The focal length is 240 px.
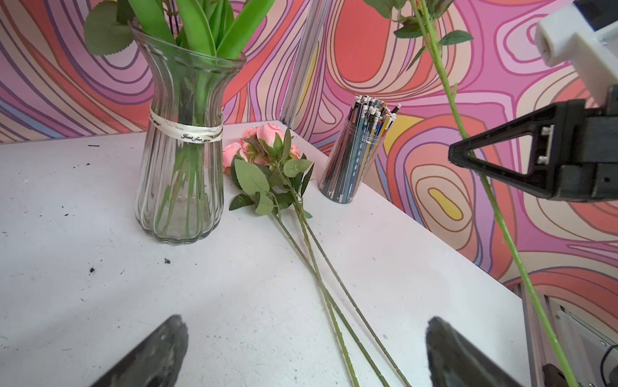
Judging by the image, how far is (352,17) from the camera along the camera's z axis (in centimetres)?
61.4

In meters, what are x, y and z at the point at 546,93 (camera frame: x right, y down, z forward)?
(0.428, -0.169, 0.450)

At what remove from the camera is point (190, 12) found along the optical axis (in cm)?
16.4

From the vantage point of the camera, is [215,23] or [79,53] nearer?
[215,23]

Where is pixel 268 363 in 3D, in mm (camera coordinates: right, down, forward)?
(-41, 158, 241)

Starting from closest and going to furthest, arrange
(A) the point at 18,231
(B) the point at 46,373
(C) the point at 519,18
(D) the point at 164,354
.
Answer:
(D) the point at 164,354 < (B) the point at 46,373 < (A) the point at 18,231 < (C) the point at 519,18

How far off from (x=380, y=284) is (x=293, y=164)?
0.23 meters

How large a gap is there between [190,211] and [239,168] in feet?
0.42

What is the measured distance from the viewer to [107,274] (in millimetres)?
247

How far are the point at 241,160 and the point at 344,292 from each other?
0.26 meters

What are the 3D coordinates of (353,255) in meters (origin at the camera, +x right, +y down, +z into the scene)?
(0.072, 0.097, 0.405)

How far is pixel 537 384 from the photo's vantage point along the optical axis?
340 millimetres

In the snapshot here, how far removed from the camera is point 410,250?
47.7 centimetres

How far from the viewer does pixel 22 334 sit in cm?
19.0

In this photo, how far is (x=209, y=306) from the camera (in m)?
0.26

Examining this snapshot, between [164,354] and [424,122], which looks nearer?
[164,354]

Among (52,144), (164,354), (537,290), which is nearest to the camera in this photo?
(164,354)

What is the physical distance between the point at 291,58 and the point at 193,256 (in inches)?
23.36

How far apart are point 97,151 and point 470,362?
499mm

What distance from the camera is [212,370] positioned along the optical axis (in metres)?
0.22

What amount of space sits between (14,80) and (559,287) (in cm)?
100.2

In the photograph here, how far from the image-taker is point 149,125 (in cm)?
24.0

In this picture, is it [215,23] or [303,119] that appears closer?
[215,23]
